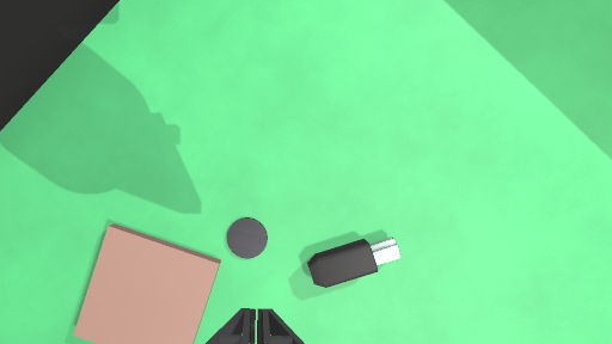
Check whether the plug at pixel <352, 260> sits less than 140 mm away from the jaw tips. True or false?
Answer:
true
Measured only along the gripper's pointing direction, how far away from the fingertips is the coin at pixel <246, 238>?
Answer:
I'd say 90 mm.
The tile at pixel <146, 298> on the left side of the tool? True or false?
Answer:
true
